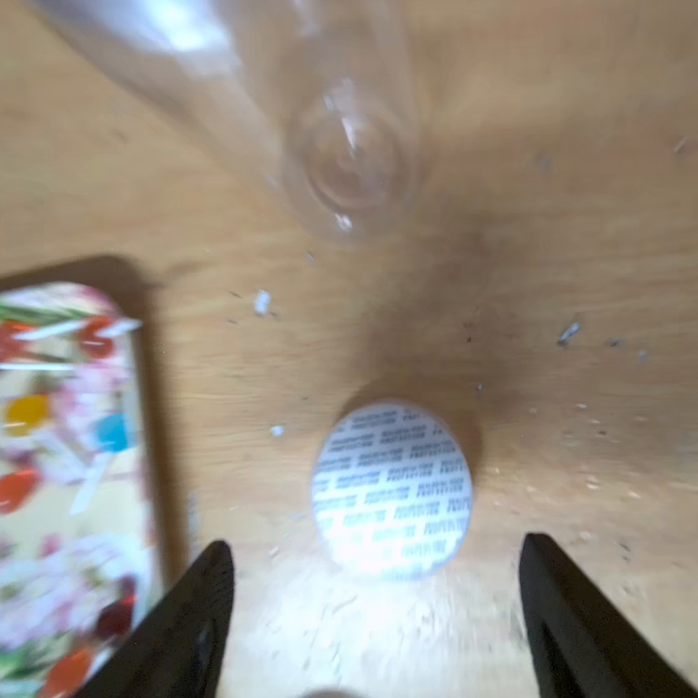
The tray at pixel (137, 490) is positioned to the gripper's left.
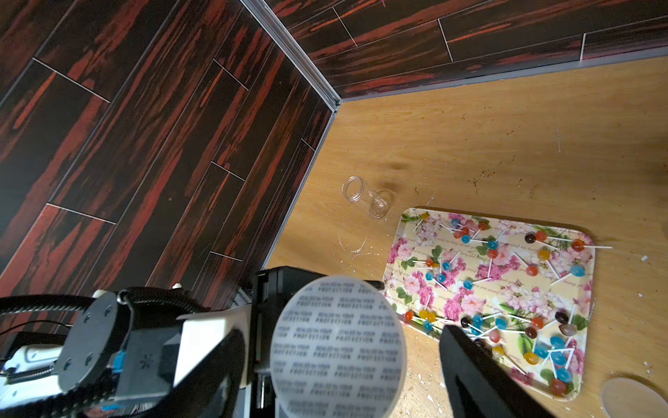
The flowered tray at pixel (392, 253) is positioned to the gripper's right.
